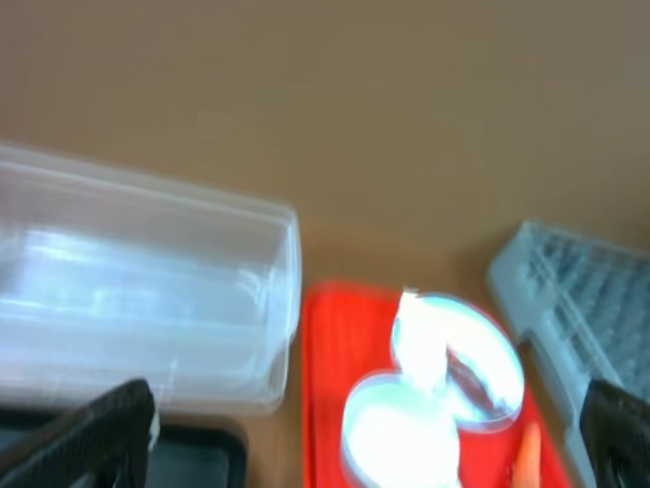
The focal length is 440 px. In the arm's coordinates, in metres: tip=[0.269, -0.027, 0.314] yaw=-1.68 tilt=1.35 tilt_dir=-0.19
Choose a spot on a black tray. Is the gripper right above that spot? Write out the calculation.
Black tray: at (198, 458)
Spot straight below the gripper: below the image
Gap right in the image ≈ -0.035 m
Gap up in the image ≈ 0.119 m
Image right, in the arm's axes = (cos(yaw), sin(yaw)) = (cos(-1.68), sin(-1.68)) = (-0.109, -0.994)
Image up, in the arm's axes = (-sin(yaw), cos(yaw)) = (0.994, -0.109)
Move = gap right × image right + gap up × image up = -0.035 × (-0.109, -0.994) + 0.119 × (0.994, -0.109) = (0.122, 0.022) m
New position = tip + move = (0.269, -0.027) + (0.122, 0.022) = (0.391, -0.005) m
Length of the move = √(0.122² + 0.022²) = 0.124 m
Lined up (within 0.02 m)? 0.124 ≥ 0.02, so no
